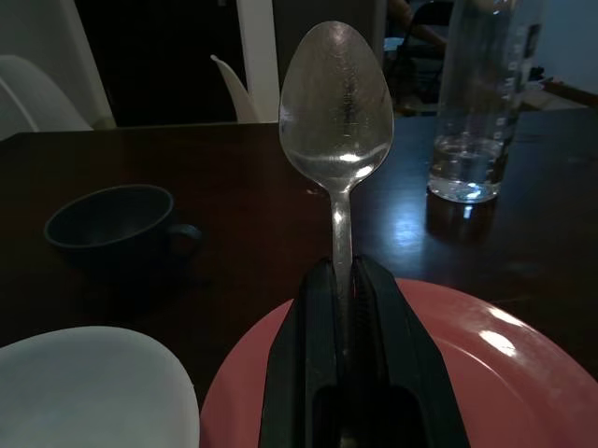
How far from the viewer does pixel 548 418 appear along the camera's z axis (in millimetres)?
191

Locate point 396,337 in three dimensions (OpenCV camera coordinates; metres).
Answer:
(0.019, 0.023, 0.072)

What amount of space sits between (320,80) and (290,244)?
0.738ft

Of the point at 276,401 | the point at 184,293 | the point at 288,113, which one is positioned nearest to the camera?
the point at 276,401

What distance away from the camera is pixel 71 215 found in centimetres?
30.8

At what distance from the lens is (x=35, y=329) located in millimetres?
274

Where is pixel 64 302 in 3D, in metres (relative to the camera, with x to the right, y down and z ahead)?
(-0.183, 0.066, 0.295)

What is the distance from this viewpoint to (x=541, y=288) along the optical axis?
287 mm

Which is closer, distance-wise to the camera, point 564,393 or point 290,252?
point 564,393

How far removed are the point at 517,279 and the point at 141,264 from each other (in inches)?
11.64

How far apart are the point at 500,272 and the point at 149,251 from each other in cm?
28.0

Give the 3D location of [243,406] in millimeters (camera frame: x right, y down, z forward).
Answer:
(-27, 93, 186)

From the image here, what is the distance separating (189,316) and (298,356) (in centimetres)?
22.5

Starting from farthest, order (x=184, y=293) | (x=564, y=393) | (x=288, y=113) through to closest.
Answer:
1. (x=184, y=293)
2. (x=564, y=393)
3. (x=288, y=113)

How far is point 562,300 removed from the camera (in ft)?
0.902

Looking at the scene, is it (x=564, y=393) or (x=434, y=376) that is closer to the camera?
(x=434, y=376)

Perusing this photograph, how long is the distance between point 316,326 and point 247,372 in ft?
0.477

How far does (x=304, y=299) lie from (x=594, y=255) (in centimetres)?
34.2

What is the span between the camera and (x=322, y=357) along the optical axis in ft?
0.226

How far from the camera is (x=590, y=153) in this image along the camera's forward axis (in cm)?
48.8

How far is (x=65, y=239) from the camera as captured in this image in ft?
0.965

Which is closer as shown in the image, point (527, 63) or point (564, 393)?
point (564, 393)

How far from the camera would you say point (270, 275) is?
1.025 ft
